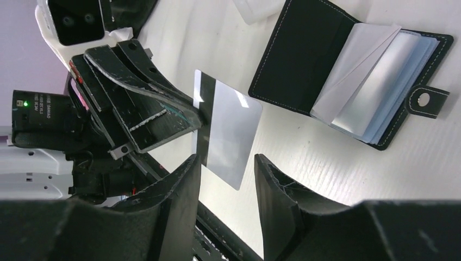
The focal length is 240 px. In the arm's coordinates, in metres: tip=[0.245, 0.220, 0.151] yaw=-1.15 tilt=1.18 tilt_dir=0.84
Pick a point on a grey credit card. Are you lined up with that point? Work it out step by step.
Grey credit card: pixel (231, 111)
Where the gripper would land if it went straight down: (242, 157)
Error right in the picture ~ 0.004 m
Error up in the picture ~ 0.029 m
Picture right, in the arm's axes = (cos(yaw), sin(yaw)) = (cos(-1.15), sin(-1.15)) = (0.408, -0.913)
Picture up, in the arm's axes = (-sin(yaw), cos(yaw)) = (0.913, 0.408)
Move = error right * picture right + error up * picture up = 0.004 * (0.408, -0.913) + 0.029 * (0.913, 0.408) = (0.028, 0.008) m
Goal = tip + move = (0.245, 0.220) + (0.028, 0.008) = (0.273, 0.228) m
Distance to move = sqrt(0.028**2 + 0.008**2) = 0.029 m
Lined up (within 0.02 m)? 0.029 >= 0.02, so no
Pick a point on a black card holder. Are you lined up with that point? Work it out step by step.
Black card holder: pixel (314, 24)
Where the gripper would land if it went straight down: (242, 157)
Error right in the picture ~ 0.023 m
Error up in the picture ~ 0.119 m
Picture right, in the arm's axes = (cos(yaw), sin(yaw)) = (cos(-1.15), sin(-1.15)) = (0.408, -0.913)
Picture up, in the arm's axes = (-sin(yaw), cos(yaw)) = (0.913, 0.408)
Move = error right * picture right + error up * picture up = 0.023 * (0.408, -0.913) + 0.119 * (0.913, 0.408) = (0.118, 0.028) m
Goal = tip + move = (0.245, 0.220) + (0.118, 0.028) = (0.363, 0.248) m
Distance to move = sqrt(0.118**2 + 0.028**2) = 0.121 m
Lined up (within 0.02 m)? 0.121 >= 0.02, so no
